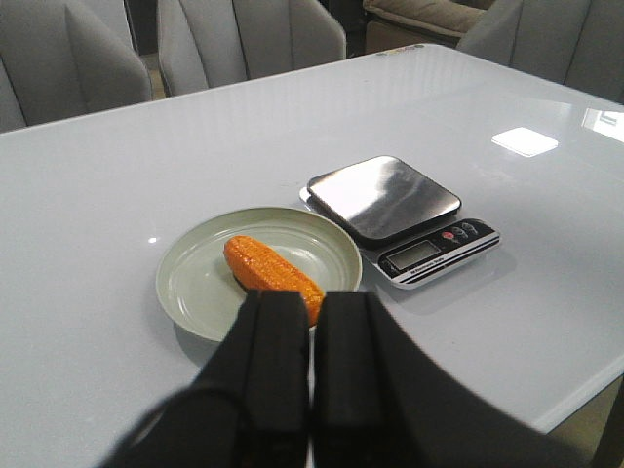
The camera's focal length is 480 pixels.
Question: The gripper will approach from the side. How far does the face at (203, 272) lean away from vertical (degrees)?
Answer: 84

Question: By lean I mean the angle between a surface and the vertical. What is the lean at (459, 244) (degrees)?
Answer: 88

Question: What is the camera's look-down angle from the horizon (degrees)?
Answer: 38

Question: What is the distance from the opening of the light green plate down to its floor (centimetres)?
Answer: 2.2

